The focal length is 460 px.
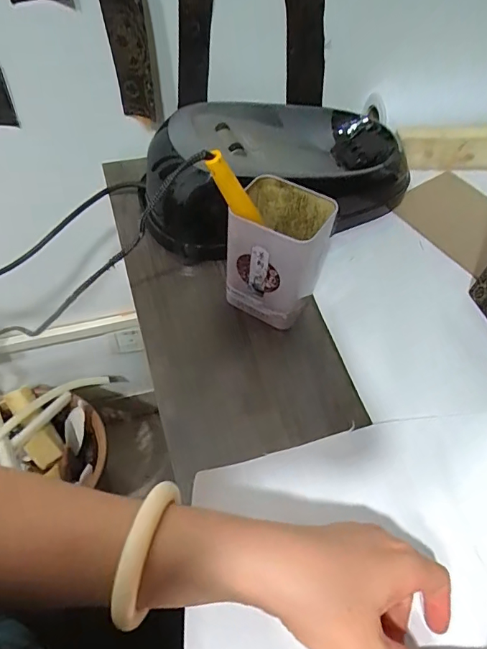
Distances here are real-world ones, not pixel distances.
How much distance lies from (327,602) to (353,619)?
16 millimetres

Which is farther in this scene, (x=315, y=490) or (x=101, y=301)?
(x=101, y=301)

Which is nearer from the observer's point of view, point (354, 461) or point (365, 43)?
point (354, 461)

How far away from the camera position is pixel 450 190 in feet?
1.853

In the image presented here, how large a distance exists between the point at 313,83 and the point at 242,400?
0.412m

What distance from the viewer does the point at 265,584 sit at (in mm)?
231

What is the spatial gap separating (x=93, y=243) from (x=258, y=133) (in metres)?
0.238

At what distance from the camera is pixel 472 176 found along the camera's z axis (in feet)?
1.914

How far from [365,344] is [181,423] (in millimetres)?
181

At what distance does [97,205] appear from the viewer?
49.8 cm

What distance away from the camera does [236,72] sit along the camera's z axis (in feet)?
1.807

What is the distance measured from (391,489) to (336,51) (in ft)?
1.597

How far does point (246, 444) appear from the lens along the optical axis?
0.369 metres

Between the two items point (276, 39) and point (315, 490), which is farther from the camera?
point (276, 39)

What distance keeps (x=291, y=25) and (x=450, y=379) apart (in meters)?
0.414

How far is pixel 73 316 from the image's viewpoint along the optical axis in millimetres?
711

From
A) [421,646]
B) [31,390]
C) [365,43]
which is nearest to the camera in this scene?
[421,646]

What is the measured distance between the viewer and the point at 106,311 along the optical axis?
724 millimetres

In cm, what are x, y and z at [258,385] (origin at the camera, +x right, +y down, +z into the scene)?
(1.4, 5.3, 40.6)

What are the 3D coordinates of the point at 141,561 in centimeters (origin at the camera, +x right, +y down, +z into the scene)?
(-5.5, 12.7, 24.6)

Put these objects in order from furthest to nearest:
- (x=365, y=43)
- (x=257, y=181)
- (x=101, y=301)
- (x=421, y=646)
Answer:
(x=101, y=301) → (x=365, y=43) → (x=257, y=181) → (x=421, y=646)

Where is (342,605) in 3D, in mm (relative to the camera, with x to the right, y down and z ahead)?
(49, 139, 228)

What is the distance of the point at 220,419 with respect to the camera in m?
0.380
